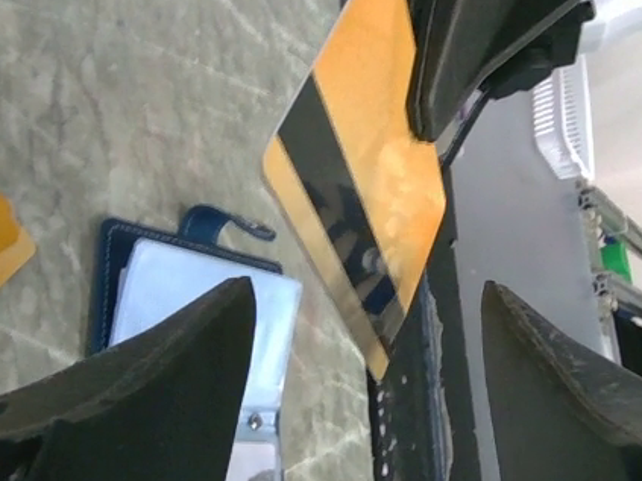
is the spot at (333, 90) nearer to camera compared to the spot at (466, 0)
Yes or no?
Yes.
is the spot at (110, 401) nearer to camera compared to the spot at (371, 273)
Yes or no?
Yes.
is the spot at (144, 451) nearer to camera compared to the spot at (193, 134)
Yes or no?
Yes.
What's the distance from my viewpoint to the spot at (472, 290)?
About 0.530 m from the camera.
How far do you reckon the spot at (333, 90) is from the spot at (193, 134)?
It comes to 0.232 m.
